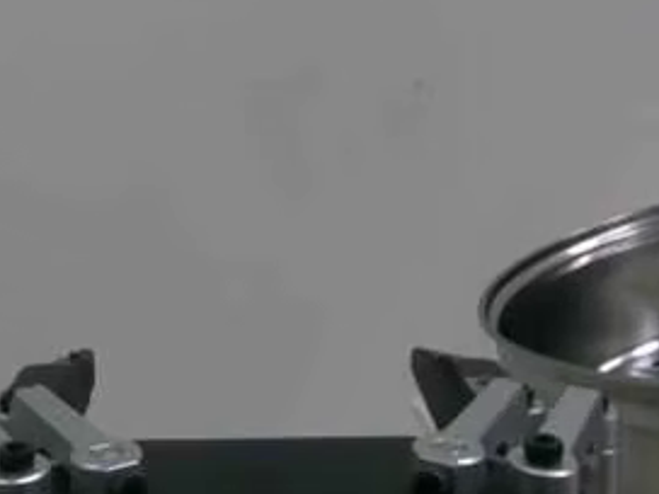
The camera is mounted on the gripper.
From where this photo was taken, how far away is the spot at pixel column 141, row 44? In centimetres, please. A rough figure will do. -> 59cm
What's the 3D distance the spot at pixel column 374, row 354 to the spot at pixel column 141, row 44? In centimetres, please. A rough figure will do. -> 31cm
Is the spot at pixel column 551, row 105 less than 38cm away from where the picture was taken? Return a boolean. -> false
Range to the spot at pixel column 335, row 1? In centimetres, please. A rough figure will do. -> 61cm
